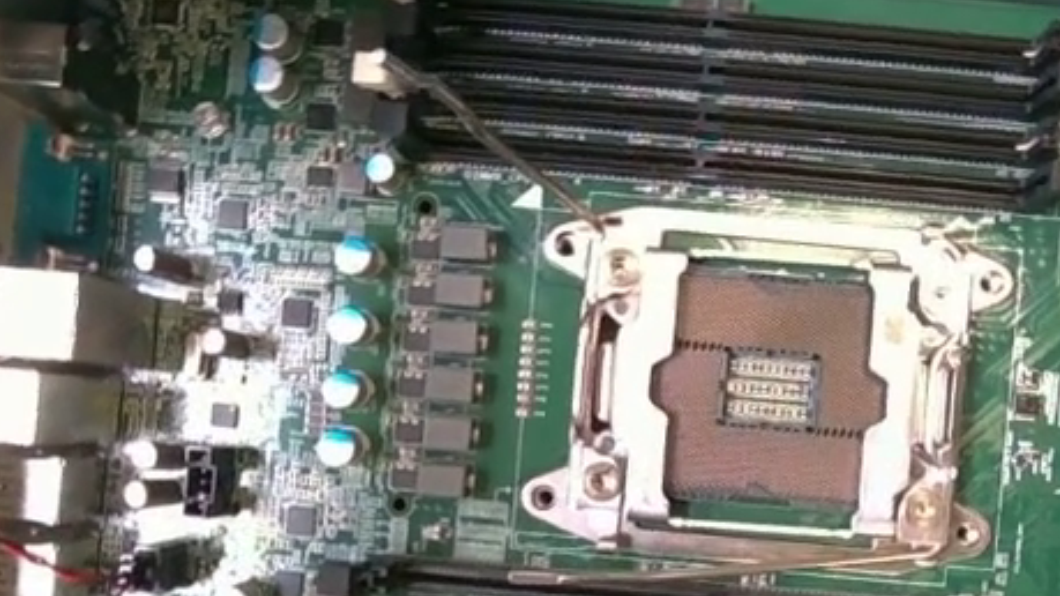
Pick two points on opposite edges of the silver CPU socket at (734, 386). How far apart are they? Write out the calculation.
Physical span ≈ 8.3 cm
Edge pixels: (579, 373), (959, 405)
Apparent span = √((959 - 579)² + (405 - 373)²) = 381 px
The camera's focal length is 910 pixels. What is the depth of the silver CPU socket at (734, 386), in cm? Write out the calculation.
Depth = focal length · physical span / apparent span = 910 · 8.3 / 381 = 19.8 cm
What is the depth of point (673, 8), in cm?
20.1
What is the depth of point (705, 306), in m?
0.201
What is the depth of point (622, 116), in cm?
19.9
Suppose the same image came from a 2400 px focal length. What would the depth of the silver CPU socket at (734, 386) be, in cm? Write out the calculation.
Depth = focal length · physical span / apparent span = 2400 · 8.3 / 381 = 52.3 cm
